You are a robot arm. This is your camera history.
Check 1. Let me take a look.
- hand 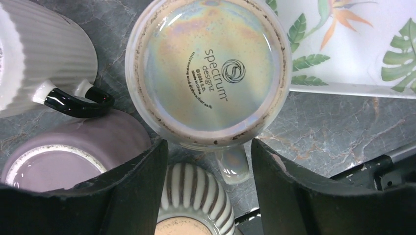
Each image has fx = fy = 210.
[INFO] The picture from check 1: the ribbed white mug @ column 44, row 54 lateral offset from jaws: 4 inches to the left
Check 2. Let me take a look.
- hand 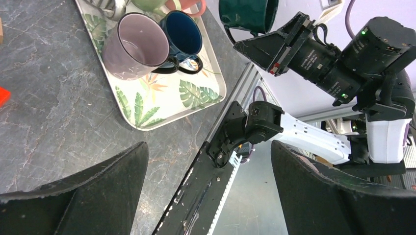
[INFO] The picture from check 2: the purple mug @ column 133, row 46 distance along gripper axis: 11 inches
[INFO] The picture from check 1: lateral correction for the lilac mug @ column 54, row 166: 4 inches to the left
